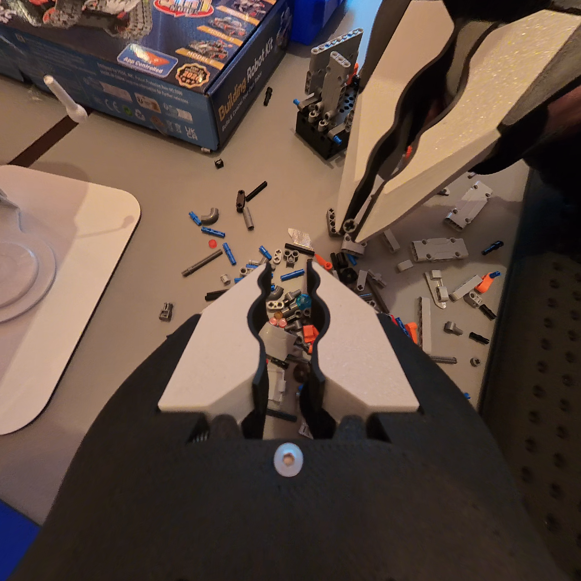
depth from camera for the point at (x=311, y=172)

about 28.3 centimeters

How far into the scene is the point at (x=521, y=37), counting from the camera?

about 9.0 centimeters

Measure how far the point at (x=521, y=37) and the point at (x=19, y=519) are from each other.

about 37.1 centimeters

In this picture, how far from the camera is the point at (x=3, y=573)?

about 13.0 centimeters

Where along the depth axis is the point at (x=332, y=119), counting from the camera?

about 26.6 centimeters

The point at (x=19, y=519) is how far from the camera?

about 16.4 centimeters

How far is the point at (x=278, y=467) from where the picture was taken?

about 5.0 centimeters

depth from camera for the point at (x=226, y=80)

about 24.0 centimeters

